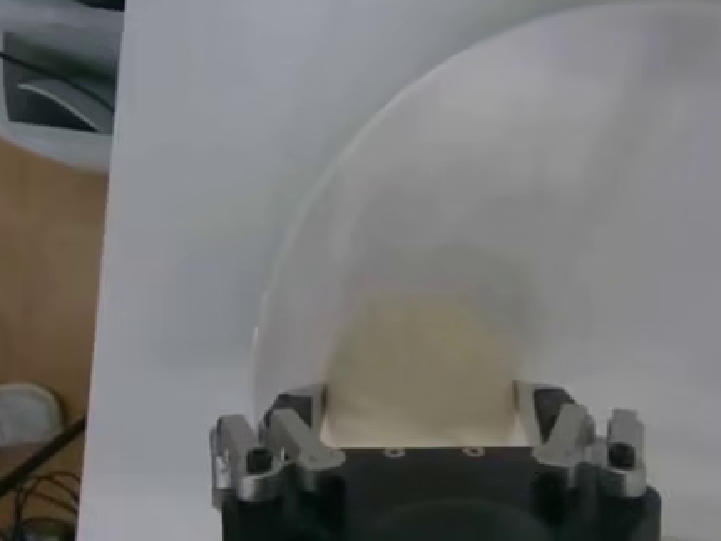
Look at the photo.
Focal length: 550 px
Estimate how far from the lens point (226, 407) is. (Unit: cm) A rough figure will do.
25cm
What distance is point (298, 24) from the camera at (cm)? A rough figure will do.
24cm
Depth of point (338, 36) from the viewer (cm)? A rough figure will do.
23cm
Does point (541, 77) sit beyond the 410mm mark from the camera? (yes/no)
No
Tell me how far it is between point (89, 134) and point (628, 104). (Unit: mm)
749mm
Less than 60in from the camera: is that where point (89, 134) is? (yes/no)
Yes
